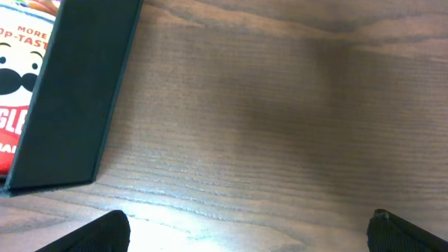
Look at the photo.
Operator: Suppose you drive the end effector forward by 3 cm. Would you still come up short of the box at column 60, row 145? (yes/no)
Robot: yes
Operator: Where is the box left-right relative to the gripper fingers, and how far?
Robot: It's 11.4 cm left.
